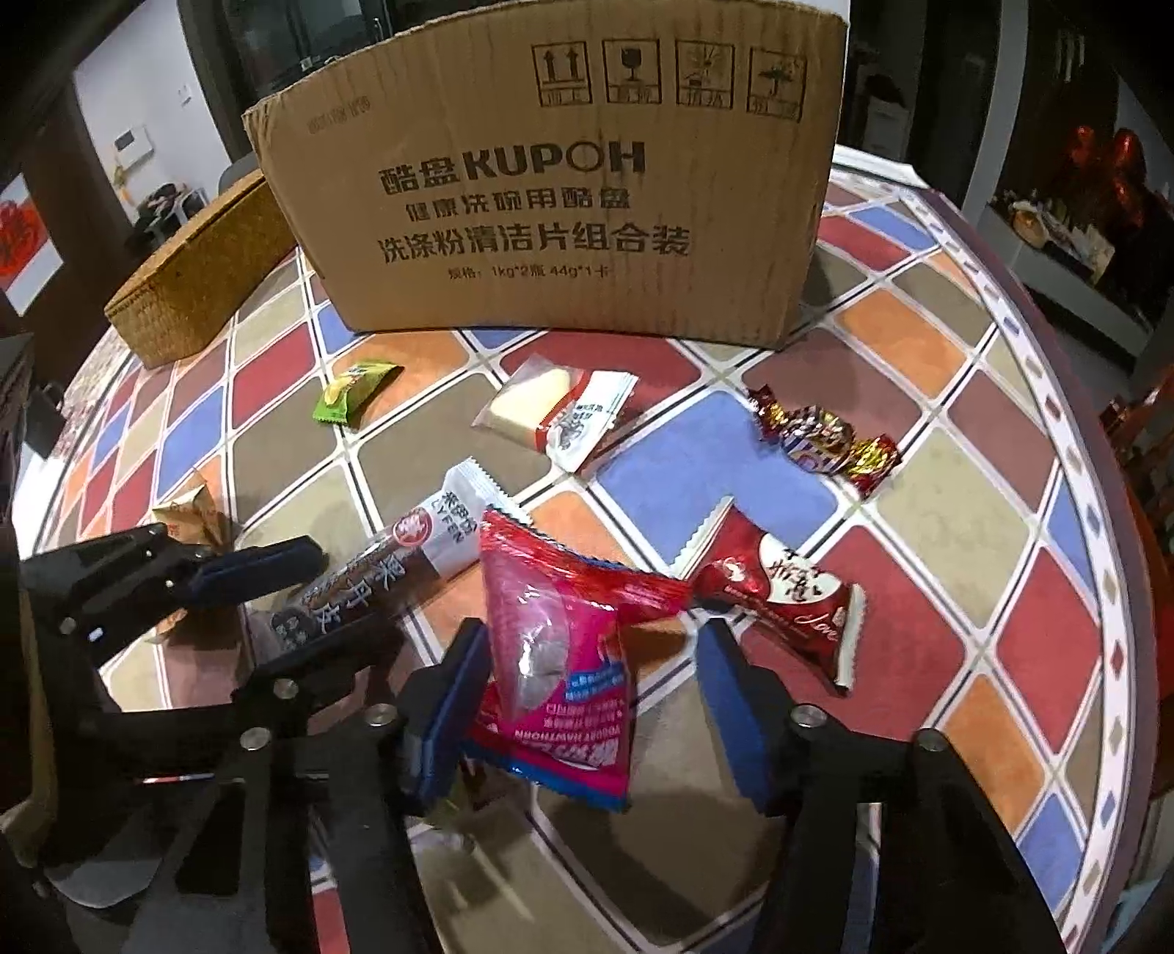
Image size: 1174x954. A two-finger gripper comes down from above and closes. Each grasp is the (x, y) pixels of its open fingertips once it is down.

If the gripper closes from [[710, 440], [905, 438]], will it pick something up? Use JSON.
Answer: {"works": true}

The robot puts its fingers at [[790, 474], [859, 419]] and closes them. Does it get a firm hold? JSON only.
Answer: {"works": true}

